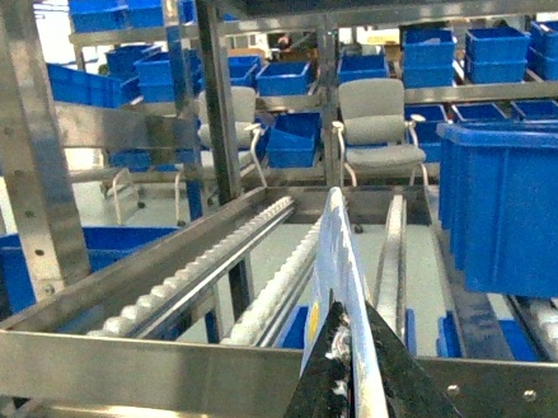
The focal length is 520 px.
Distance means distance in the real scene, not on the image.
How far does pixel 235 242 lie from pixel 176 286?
0.785 feet

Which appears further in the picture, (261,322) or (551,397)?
(261,322)

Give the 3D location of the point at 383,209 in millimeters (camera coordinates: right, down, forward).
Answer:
(258, -1, 1262)

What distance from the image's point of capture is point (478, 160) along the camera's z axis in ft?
1.672

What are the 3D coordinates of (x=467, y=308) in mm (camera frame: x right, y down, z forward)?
(194, 102, 522)

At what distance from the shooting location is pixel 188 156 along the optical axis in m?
1.204

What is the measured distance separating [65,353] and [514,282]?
1.503 feet

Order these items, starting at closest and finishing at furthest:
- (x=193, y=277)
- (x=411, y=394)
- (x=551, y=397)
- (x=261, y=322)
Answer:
(x=411, y=394), (x=551, y=397), (x=261, y=322), (x=193, y=277)

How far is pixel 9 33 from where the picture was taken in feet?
1.750

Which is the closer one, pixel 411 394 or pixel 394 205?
pixel 411 394

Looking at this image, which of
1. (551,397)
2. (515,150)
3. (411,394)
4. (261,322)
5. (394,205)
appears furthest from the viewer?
(394,205)

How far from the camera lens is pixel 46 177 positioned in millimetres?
593

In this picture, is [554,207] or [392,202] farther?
[392,202]

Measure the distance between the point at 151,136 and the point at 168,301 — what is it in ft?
1.676

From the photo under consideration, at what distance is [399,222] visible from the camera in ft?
3.261

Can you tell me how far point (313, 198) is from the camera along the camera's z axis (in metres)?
1.330

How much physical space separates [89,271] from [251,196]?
0.597 m

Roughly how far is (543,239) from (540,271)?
1.37 inches

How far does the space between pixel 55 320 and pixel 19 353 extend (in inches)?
2.44

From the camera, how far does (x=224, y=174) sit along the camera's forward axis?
46.31 inches

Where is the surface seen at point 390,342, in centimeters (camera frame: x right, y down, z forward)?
(1.8, 2.1, 8.1)

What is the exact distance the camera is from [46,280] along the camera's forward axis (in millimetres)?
635

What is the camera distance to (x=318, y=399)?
7.0 cm
